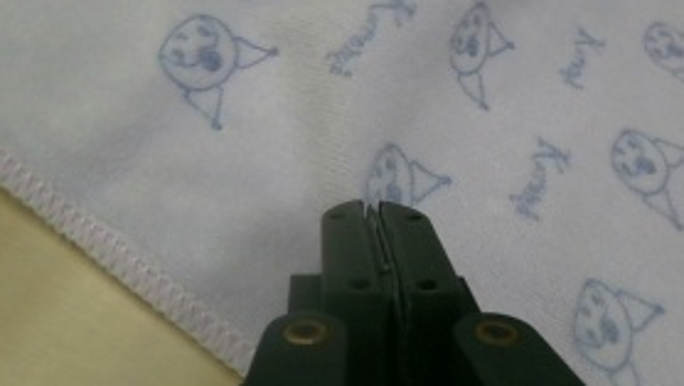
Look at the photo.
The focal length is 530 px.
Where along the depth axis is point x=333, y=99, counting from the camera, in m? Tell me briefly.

The camera sees point x=333, y=99 at a depth of 0.128 m.

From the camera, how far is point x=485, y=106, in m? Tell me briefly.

Along the camera's viewing axis, point x=485, y=106 is 0.160 m out.

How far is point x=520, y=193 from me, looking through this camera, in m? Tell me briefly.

Point x=520, y=193 is at a depth of 0.144 m.

